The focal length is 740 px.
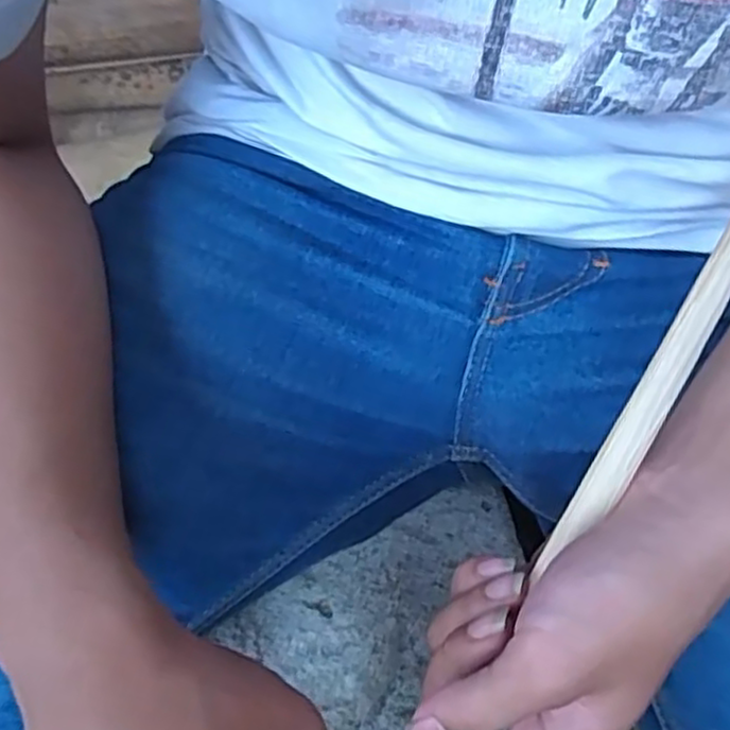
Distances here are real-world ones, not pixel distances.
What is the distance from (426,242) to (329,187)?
50 mm

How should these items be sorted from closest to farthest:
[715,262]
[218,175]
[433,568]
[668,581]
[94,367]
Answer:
[668,581] < [715,262] < [94,367] < [218,175] < [433,568]

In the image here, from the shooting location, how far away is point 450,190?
29.8cm

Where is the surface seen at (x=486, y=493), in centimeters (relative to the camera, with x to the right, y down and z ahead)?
(6.7, 7.1, 40.7)

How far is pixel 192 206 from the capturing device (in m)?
0.334

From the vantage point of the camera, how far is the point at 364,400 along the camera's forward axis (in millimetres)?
329

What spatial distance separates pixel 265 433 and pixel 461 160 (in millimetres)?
136

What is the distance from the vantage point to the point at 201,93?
0.362 m

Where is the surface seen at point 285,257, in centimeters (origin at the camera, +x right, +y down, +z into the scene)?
(-3.5, -4.7, 32.5)

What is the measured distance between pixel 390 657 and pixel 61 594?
18.9cm

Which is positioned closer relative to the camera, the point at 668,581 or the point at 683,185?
the point at 668,581

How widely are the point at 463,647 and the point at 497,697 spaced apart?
2.9 cm

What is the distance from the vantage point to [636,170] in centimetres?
27.0

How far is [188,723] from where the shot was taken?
0.220 metres

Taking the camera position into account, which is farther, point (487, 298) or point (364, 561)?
point (364, 561)

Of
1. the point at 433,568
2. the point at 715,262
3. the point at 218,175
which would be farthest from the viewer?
the point at 433,568

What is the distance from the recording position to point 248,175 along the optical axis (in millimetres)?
334

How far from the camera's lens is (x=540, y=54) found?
237mm

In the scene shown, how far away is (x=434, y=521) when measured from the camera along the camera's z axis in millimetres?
399

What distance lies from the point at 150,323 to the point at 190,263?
32 millimetres

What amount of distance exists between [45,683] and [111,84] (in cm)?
49.2

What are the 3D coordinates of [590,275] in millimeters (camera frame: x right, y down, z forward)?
(91, -36, 302)

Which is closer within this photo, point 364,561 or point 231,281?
point 231,281
